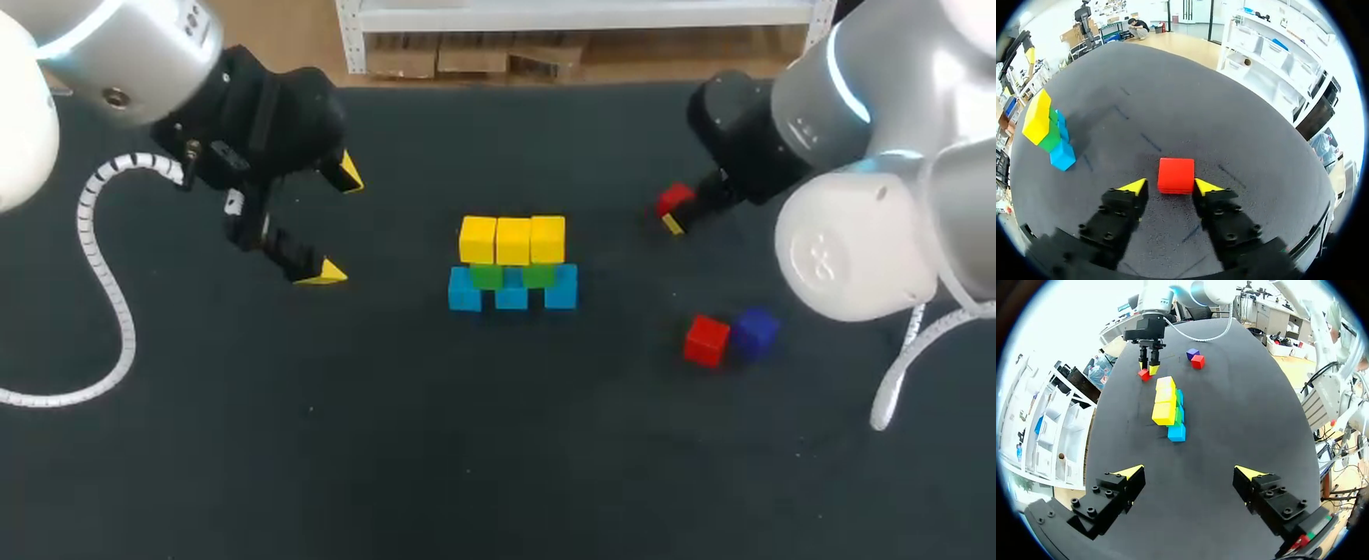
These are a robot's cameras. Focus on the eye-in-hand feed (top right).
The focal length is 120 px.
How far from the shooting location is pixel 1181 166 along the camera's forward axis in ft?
0.344

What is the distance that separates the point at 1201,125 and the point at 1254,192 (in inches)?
4.47

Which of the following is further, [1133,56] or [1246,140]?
[1133,56]

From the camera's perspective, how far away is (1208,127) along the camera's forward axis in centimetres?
16.2

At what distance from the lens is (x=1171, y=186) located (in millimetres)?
97

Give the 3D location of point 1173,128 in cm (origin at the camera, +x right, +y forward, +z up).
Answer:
(-0.1, 16.2, 1.0)

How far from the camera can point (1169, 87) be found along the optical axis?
20.7 cm

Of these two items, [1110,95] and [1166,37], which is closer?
[1110,95]

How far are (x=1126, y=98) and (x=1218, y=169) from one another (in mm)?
179

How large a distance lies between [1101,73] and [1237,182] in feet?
1.221

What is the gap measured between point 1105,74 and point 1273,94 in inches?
62.80

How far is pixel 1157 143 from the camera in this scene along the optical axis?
15.0cm

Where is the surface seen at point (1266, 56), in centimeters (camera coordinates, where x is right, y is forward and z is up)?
(87.1, 73.7, 75.8)

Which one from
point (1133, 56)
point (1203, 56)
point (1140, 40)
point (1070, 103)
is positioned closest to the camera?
point (1070, 103)

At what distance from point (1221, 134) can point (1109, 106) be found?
0.184 metres

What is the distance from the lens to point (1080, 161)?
13.5 cm

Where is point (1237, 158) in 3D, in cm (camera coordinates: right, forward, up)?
(7.9, 13.8, -2.8)

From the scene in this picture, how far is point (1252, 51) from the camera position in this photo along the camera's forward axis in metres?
0.813

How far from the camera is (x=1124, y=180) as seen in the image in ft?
0.414

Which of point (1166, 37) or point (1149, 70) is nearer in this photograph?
point (1149, 70)

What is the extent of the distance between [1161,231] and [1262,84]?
166.1cm

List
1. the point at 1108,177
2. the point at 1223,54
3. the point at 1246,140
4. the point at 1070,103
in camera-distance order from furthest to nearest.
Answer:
the point at 1223,54
the point at 1070,103
the point at 1246,140
the point at 1108,177

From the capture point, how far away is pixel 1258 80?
1151 mm
